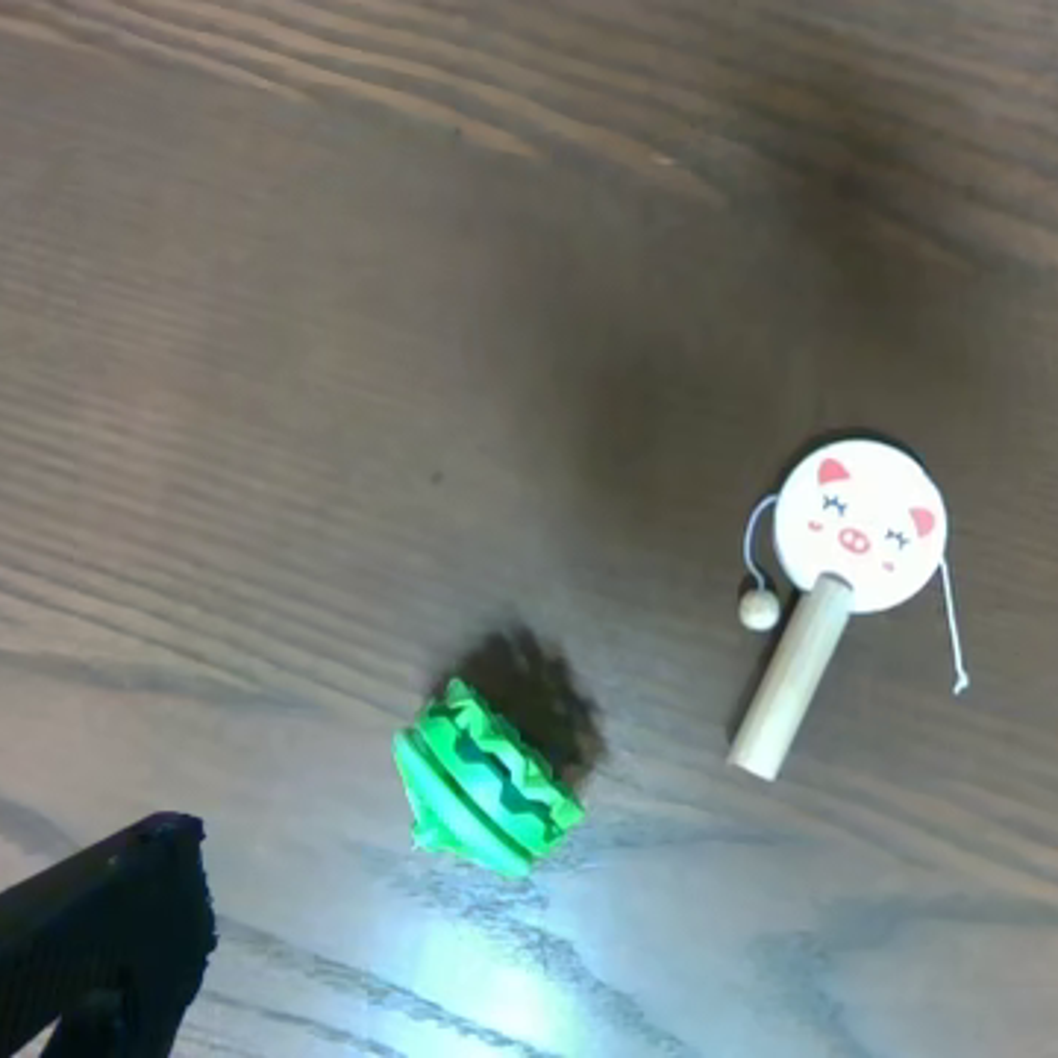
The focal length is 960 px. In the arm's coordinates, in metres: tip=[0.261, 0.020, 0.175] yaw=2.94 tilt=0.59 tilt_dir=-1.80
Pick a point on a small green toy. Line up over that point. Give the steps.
Small green toy: pixel (498, 809)
Where the gripper would land: (635, 731)
Offset right in the picture ≈ -0.034 m
Offset up in the picture ≈ -0.015 m
Picture right, in the arm's axes = (cos(yaw), sin(yaw)) = (cos(2.94), sin(2.94)) = (-0.980, 0.200)
Picture up, in the arm's axes = (-sin(yaw), cos(yaw)) = (-0.200, -0.980)
Move = offset right · picture right + offset up · picture up = -0.034 · (-0.980, 0.200) + (-0.015) · (-0.200, -0.980) = (0.036, 0.008) m
Goal = tip + move = (0.261, 0.020) + (0.036, 0.008) = (0.297, 0.028) m
Length of the move = √(0.036² + 0.008²) = 0.037 m
Lined up to begin with (within 0.02 m)? 0.037 ≥ 0.02, so no
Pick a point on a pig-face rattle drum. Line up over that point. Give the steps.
Pig-face rattle drum: pixel (862, 527)
Where the gripper would land: (635, 731)
Offset right in the picture ≈ 0.064 m
Offset up in the picture ≈ 0.060 m
Picture right, in the arm's axes = (cos(yaw), sin(yaw)) = (cos(2.94), sin(2.94)) = (-0.980, 0.200)
Picture up, in the arm's axes = (-sin(yaw), cos(yaw)) = (-0.200, -0.980)
Move = offset right · picture right + offset up · picture up = 0.064 · (-0.980, 0.200) + 0.060 · (-0.200, -0.980) = (-0.075, -0.046) m
Goal = tip + move = (0.261, 0.020) + (-0.075, -0.046) = (0.186, -0.026) m
Length of the move = √((-0.075)² + (-0.046)²) = 0.088 m
Lined up to begin with (within 0.02 m)? 0.088 ≥ 0.02, so no
